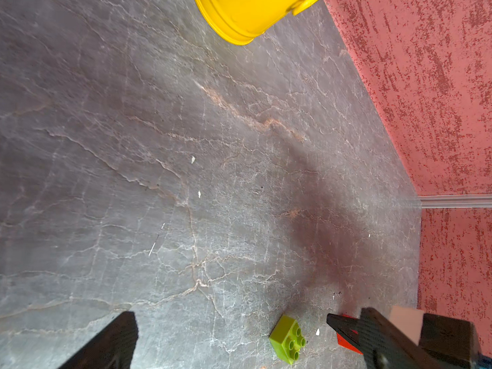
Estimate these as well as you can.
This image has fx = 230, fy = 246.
Operator: Which way and how far, horizontally and vertically, to line the fingers up with the small lime square brick near <287, 340>?
Options: right 4.3 centimetres, then up 16.1 centimetres | left 4.3 centimetres, then up 16.1 centimetres | left 4.3 centimetres, then down 16.1 centimetres | right 4.3 centimetres, then down 16.1 centimetres
Robot: right 4.3 centimetres, then down 16.1 centimetres
Operator: By how much should the gripper move forward to bring its tips level with the small lime square brick near <287, 340>?
Options: 9.1 centimetres | 17.9 centimetres
Robot: 9.1 centimetres
